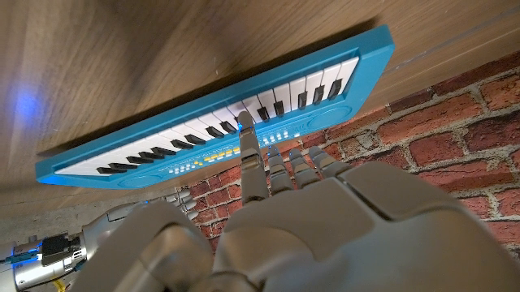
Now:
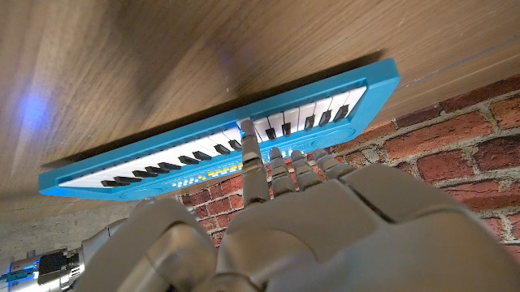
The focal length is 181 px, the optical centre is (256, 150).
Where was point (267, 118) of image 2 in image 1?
[257, 96]
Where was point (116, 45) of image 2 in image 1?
[102, 25]
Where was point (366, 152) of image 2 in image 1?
[361, 138]
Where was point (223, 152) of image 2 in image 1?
[216, 135]
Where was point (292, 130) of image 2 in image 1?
[286, 110]
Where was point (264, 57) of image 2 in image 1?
[250, 36]
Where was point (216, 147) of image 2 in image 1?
[208, 129]
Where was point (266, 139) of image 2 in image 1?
[259, 120]
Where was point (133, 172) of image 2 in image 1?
[127, 158]
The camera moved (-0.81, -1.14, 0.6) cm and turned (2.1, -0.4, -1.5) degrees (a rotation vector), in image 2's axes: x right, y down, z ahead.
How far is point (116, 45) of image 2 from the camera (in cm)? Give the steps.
Match in image 1: (102, 25)
Lens distortion: small, but non-square pixels can throw off triangulation
Depth by eye ≈ 10.7 cm
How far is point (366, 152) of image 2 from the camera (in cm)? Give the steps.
Match in image 1: (361, 138)
Lens distortion: small
Corrected for the turn = (361, 138) rotated by (-2.1, 0.4, 1.5) degrees = (363, 147)
Shift in y = 147 − 152 = -5 px, too small to triangulate
Depth by eye ≈ 52.2 cm
